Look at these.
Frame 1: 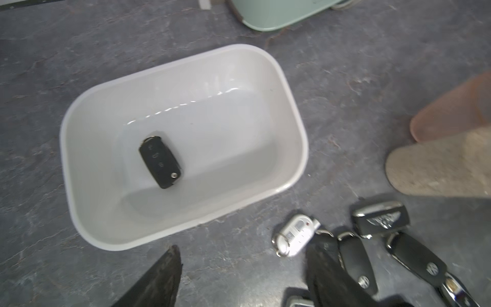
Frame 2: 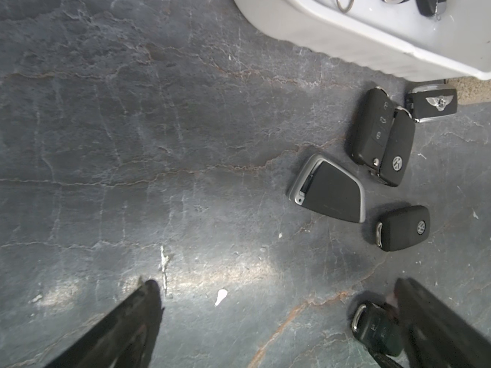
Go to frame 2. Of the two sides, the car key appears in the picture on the right.
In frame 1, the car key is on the left.
